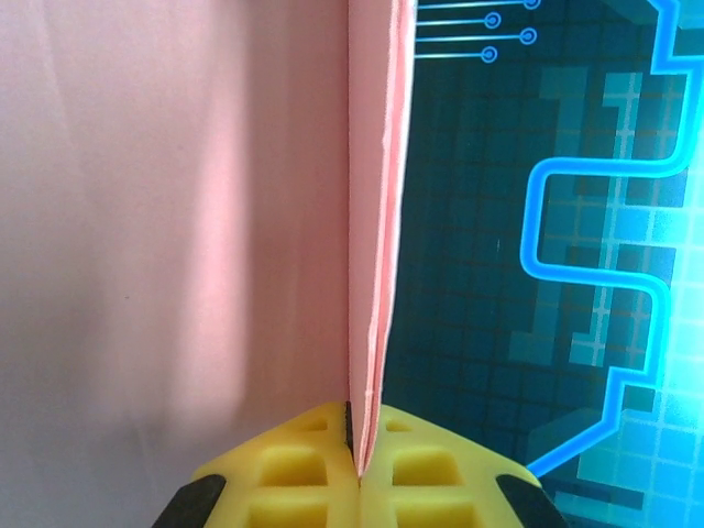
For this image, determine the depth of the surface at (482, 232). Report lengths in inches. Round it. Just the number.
19
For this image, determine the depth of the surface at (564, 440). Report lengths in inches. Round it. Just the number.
19
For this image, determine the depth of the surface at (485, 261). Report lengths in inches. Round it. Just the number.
19
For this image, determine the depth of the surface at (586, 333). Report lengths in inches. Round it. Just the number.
18
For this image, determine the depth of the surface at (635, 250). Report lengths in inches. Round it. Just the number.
18
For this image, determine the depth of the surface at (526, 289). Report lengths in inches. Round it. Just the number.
19
